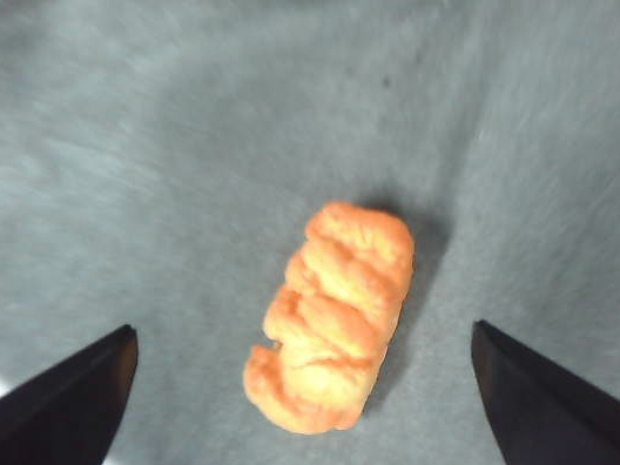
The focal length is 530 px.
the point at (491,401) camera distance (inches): 4.4
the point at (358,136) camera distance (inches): 11.7
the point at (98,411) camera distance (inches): 4.1
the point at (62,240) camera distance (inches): 13.9
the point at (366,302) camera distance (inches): 9.2
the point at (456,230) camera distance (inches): 10.5
